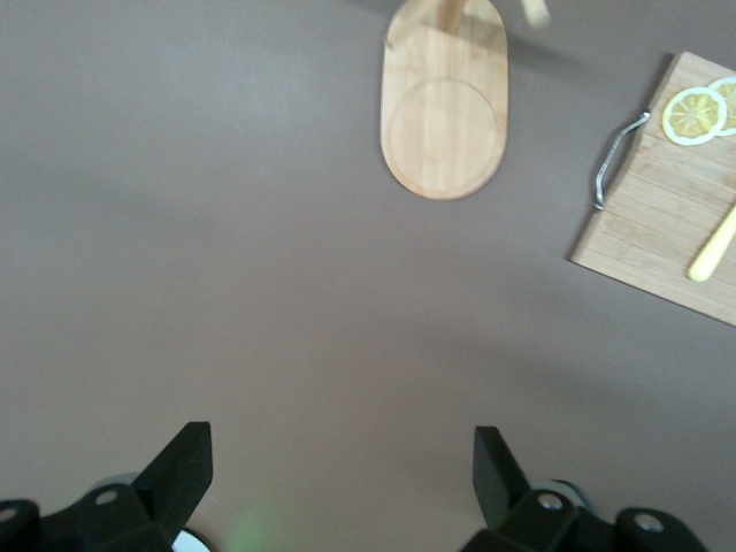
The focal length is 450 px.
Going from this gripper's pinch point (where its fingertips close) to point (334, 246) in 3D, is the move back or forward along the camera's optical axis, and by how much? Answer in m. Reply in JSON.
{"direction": "forward", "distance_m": 0.376}

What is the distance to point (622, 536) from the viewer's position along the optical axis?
0.310 ft

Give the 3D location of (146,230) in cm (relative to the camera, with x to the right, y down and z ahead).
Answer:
(-27.9, -6.2, 54.9)

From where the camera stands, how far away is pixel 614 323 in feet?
1.775

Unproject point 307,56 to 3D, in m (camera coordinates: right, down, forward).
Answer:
(-0.071, -0.249, 0.493)

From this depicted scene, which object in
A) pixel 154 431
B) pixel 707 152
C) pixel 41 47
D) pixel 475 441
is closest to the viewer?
pixel 475 441

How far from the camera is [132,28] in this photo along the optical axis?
0.496 metres

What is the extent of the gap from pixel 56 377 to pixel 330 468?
395mm

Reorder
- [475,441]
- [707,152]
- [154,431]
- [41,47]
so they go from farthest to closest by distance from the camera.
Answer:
[154,431] → [41,47] → [707,152] → [475,441]

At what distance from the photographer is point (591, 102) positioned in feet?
1.594

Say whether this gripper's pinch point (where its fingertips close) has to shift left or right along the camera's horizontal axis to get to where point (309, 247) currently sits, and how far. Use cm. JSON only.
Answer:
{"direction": "left", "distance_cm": 6.4}

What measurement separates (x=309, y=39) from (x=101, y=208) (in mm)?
324

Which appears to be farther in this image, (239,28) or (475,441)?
(239,28)

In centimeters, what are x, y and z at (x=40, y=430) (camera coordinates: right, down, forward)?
(-46.8, 21.2, 62.5)

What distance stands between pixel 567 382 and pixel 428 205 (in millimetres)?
286

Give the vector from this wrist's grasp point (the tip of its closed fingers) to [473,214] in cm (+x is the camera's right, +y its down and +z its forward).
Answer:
(12.9, -14.0, 35.7)

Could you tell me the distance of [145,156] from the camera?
52.8 centimetres

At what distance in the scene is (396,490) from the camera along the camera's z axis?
2.011 ft

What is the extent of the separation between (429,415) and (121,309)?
16.72 inches

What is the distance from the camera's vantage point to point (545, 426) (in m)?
0.578

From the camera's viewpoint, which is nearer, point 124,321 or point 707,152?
point 707,152

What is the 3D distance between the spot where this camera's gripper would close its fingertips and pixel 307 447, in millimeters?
478

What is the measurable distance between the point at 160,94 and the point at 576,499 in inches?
29.01

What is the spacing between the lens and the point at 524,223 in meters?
0.520

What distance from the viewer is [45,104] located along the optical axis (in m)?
0.521

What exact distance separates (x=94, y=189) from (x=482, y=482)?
0.575 m

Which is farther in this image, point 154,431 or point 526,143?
point 154,431
